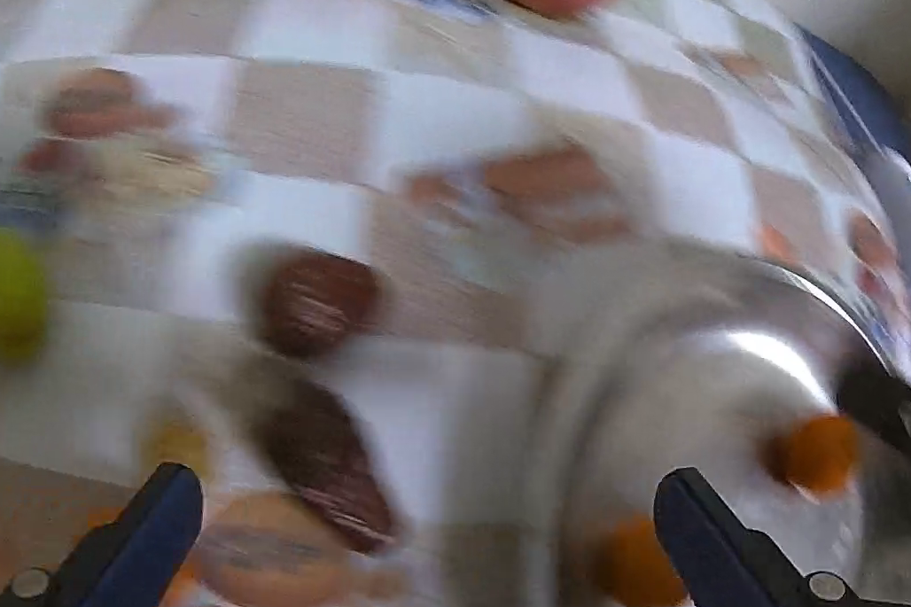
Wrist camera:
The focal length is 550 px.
(1) Could you estimate how far the dark brown fruit @ (317, 298) is from the camera? Tell me briefly.
Solution: Close to 0.164 m.
(2) Measure the width of the dark brown fruit @ (317, 298) from the image. Tell me briefly.
Solution: It's about 0.034 m across.
